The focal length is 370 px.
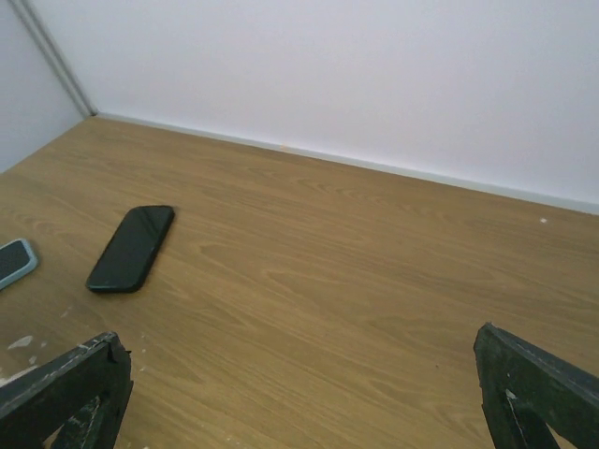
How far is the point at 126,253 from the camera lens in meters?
0.493

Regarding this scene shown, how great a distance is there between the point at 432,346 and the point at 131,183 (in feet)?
1.760

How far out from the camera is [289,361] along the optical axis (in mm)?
366

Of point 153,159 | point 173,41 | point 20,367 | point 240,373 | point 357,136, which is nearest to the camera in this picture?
point 240,373

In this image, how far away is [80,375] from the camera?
76 millimetres

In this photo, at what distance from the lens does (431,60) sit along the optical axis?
17.15 inches

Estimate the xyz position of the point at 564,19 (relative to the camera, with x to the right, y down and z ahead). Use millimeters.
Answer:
(255, -200, 351)

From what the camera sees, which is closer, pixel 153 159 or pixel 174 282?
pixel 174 282

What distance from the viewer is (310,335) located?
0.383 metres

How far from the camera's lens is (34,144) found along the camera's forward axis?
811 mm

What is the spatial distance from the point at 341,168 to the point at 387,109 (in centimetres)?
11.1

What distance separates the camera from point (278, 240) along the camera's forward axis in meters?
0.483

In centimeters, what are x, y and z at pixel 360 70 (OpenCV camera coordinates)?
(8.0, -20.8, 48.8)

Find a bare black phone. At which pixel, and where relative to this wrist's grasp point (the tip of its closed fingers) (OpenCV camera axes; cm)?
(132, 248), offset (-23.1, -0.2, 40.3)

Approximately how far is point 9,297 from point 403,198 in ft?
1.795

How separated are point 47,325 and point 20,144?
547 mm

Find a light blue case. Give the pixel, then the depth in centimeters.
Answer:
(14, 262), 51.6 centimeters

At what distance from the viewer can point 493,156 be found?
0.482 m

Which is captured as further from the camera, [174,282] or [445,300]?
[174,282]
